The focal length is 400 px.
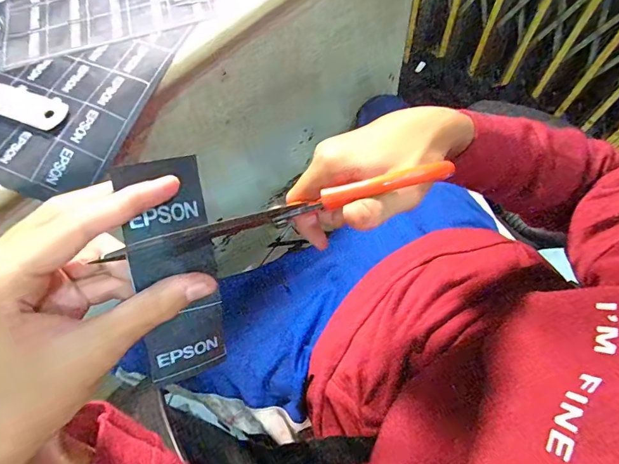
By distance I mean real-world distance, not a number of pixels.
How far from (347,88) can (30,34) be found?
463mm

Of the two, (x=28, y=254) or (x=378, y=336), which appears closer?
(x=28, y=254)

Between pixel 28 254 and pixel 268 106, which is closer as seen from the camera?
pixel 28 254

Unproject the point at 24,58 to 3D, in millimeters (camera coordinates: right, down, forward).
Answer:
(-270, -166, 381)

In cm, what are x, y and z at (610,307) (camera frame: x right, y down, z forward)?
(15.7, 3.9, 20.1)

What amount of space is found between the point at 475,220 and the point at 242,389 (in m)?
0.35

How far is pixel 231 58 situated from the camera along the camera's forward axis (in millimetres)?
433

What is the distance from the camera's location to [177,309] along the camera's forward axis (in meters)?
0.20

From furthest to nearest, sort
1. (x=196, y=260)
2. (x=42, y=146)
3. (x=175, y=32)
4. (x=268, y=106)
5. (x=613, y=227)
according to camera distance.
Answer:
(x=268, y=106) → (x=175, y=32) → (x=42, y=146) → (x=613, y=227) → (x=196, y=260)

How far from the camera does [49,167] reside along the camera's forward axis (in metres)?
0.34

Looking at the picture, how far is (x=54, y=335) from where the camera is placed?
0.559 ft

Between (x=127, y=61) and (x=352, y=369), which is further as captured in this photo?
(x=352, y=369)

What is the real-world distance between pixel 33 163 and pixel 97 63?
0.11 m

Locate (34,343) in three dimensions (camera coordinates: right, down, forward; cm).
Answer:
(-10.9, 4.4, 16.7)

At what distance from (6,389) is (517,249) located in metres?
0.45

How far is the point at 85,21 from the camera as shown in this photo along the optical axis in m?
0.39

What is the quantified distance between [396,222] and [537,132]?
222mm

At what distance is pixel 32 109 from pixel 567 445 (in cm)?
45.0

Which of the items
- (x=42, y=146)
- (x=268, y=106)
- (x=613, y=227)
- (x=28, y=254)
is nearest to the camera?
(x=28, y=254)

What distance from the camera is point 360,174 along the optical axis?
25.1 centimetres

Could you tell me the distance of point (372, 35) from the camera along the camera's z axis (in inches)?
24.74

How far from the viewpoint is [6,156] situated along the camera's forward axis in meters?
0.34

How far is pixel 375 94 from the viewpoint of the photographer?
767mm
